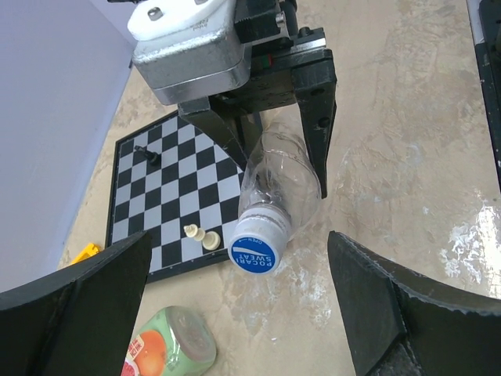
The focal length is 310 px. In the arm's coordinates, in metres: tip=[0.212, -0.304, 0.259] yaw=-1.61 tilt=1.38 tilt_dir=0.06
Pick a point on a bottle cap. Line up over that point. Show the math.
Bottle cap: pixel (258, 243)
Spot straight below the gripper: (249, 247)
Error right in the image ≈ 0.005 m
Error up in the image ≈ 0.002 m
Image right, in the arm's axes = (cos(yaw), sin(yaw)) = (cos(-1.61), sin(-1.61)) = (-0.039, -0.999)
Image up, in the arm's axes = (-sin(yaw), cos(yaw)) = (0.999, -0.039)
Move = error right · image right + error up · image up = 0.005 · (-0.039, -0.999) + 0.002 · (0.999, -0.039) = (0.002, -0.005) m
New position = tip + move = (0.212, -0.304) + (0.002, -0.005) = (0.214, -0.309) m
Length of the move = √(0.002² + (-0.005)²) = 0.005 m
Lined up before moving (within 0.02 m)? 0.005 < 0.02, so yes
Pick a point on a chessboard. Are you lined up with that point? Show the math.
Chessboard: pixel (190, 187)
Spot straight below the gripper: (249, 247)
Error right in the image ≈ -0.210 m
Error up in the image ≈ 0.190 m
Image right, in the arm's axes = (cos(yaw), sin(yaw)) = (cos(-1.61), sin(-1.61)) = (-0.039, -0.999)
Image up, in the arm's axes = (-sin(yaw), cos(yaw)) = (0.999, -0.039)
Move = error right · image right + error up · image up = -0.210 · (-0.039, -0.999) + 0.190 · (0.999, -0.039) = (0.198, 0.202) m
New position = tip + move = (0.212, -0.304) + (0.198, 0.202) = (0.410, -0.102) m
Length of the move = √(0.198² + 0.202²) = 0.283 m
Lined up (within 0.02 m)? 0.283 ≥ 0.02, so no
